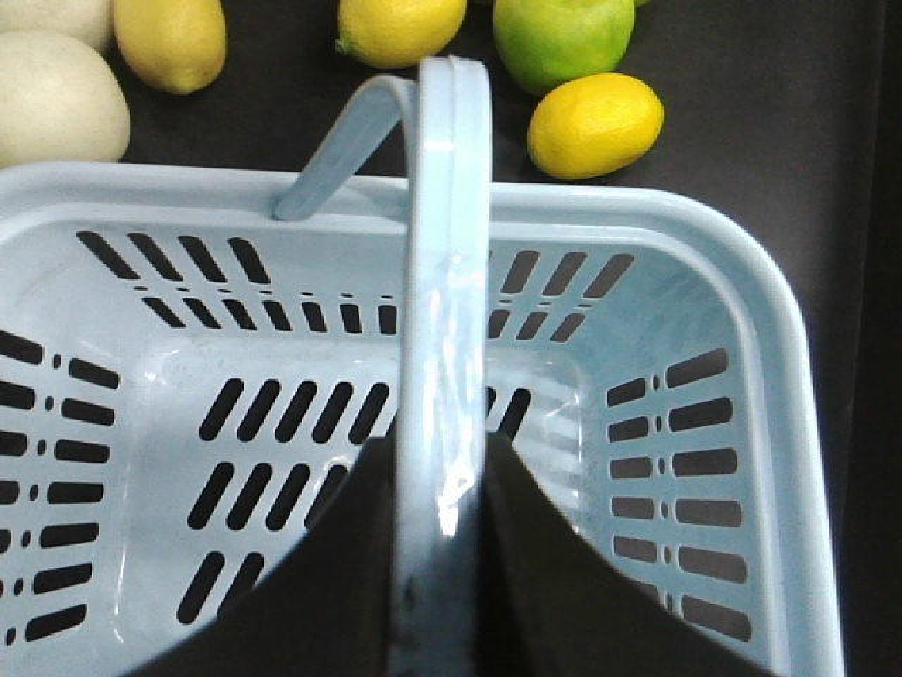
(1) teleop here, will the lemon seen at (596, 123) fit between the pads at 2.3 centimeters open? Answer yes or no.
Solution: No
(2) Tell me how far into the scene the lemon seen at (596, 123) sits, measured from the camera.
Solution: 38.2 centimeters
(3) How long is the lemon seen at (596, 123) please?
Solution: 7.8 centimeters
